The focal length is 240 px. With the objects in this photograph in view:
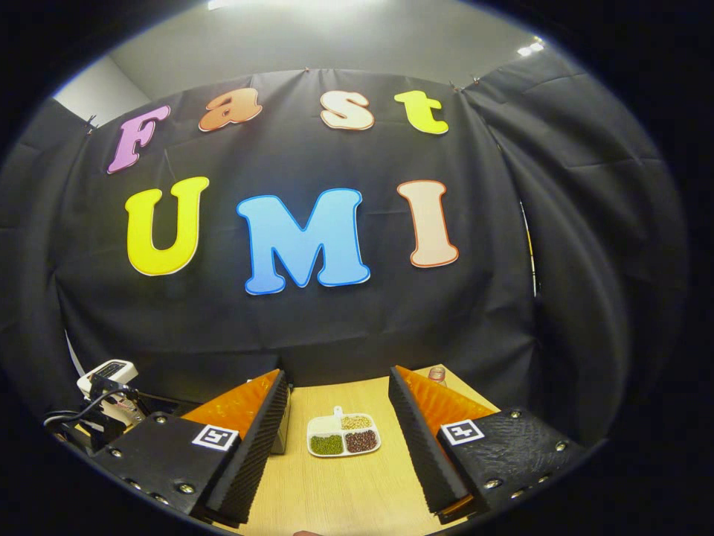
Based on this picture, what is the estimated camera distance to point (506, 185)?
668mm

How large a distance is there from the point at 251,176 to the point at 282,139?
0.521 feet

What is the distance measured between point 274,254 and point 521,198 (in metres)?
0.845

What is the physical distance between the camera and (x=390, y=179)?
0.630m

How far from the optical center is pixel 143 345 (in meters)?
0.476

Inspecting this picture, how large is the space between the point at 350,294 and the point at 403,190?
1.183ft

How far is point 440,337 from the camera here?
690mm

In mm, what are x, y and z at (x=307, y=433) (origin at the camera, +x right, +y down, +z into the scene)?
(-98, 420, 400)

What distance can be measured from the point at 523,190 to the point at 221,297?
3.402 feet

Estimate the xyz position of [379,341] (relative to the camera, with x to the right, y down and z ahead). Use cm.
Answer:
(6.9, 23.8, 65.3)

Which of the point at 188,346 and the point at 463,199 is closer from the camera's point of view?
the point at 188,346

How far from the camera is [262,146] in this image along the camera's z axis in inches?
21.85

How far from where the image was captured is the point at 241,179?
548 mm

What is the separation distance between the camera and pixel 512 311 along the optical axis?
0.688 meters

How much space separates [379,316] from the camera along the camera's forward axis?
25.42 inches

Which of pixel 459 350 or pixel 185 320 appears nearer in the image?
pixel 185 320
